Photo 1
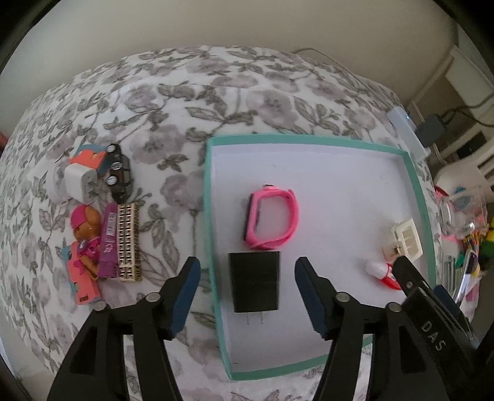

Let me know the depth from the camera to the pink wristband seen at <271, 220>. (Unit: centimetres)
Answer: Roughly 18.7 centimeters.
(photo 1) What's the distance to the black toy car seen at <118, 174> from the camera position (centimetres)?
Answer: Roughly 16.4 centimeters.
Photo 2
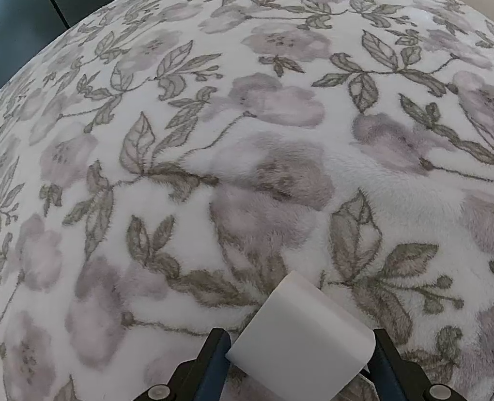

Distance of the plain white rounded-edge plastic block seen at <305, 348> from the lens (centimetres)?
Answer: Roughly 8.8 centimeters.
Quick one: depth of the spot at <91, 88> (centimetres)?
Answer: Roughly 24.7 centimeters.
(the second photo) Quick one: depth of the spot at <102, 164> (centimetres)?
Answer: Roughly 19.2 centimeters.
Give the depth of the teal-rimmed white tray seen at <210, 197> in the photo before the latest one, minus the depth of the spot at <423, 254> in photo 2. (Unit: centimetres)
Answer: 4.0 centimeters.
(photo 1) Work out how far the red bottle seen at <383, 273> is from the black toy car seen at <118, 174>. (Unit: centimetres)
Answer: Roughly 30.4 centimeters.
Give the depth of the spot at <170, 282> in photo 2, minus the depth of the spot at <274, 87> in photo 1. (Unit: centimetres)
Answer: -10.6 centimeters.
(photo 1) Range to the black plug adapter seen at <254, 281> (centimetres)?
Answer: Roughly 14.3 centimeters.
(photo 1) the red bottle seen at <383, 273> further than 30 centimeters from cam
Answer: No.
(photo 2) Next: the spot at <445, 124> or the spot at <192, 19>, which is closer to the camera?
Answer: The spot at <445, 124>.
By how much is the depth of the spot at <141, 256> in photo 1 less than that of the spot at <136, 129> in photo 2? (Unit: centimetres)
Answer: 3.0 centimeters.
